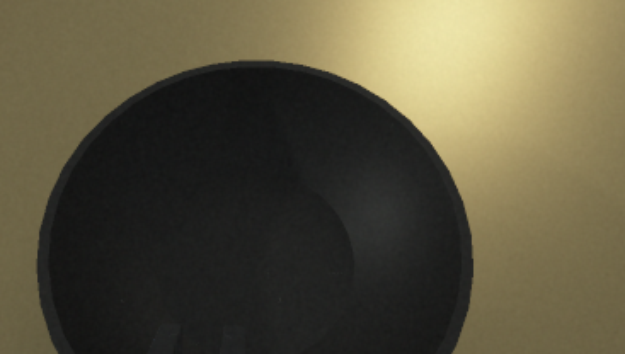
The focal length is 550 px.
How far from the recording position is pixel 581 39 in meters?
0.247

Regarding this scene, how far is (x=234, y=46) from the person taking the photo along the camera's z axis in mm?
228

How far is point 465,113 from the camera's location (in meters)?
0.220

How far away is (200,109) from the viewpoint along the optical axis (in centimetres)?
18.3

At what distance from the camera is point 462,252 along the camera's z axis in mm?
153

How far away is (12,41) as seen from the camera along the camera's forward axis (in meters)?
0.219

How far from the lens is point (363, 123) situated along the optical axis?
0.597 feet

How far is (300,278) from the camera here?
175mm

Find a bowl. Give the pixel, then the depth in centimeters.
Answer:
[264,249], 17.9 centimeters
